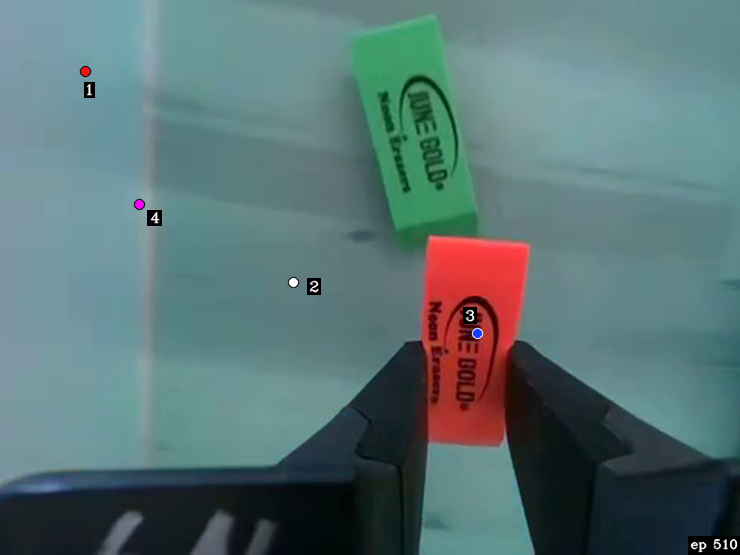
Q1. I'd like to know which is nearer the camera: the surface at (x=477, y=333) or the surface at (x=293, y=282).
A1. the surface at (x=477, y=333)

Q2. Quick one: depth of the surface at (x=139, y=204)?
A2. 12.5 centimeters

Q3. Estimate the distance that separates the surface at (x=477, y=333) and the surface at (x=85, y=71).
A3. 10.4 centimeters

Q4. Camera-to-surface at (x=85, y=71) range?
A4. 11.8 centimeters

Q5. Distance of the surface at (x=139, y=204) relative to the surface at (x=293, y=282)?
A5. 4.1 centimeters

